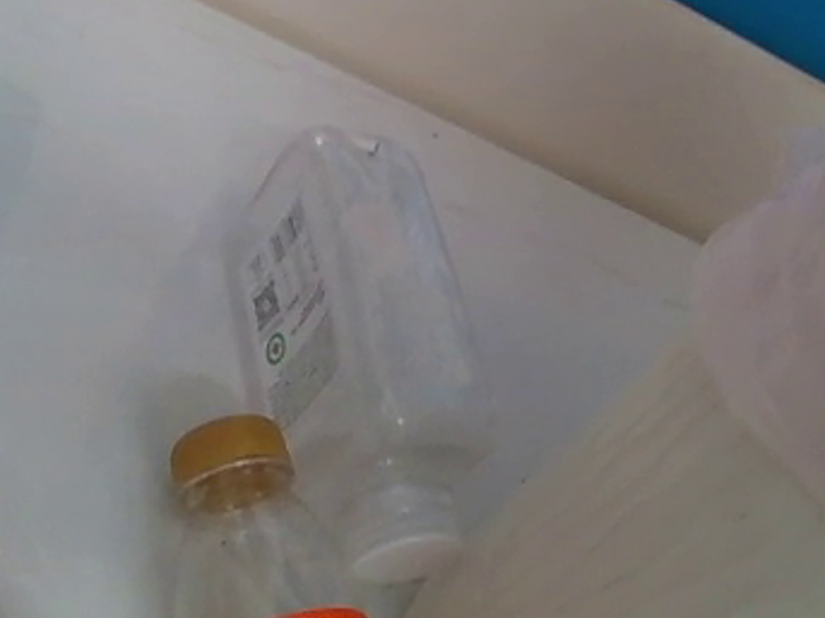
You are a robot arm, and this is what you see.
**Pushing it away from the image centre, which direction does the bin at column 616, row 602 go: left or right?
A) right B) left**
A

**If this photo were rotated a quarter turn anticlockwise, which part would the bin at column 616, row 602 end up in, top or bottom?
A) top B) bottom**
A

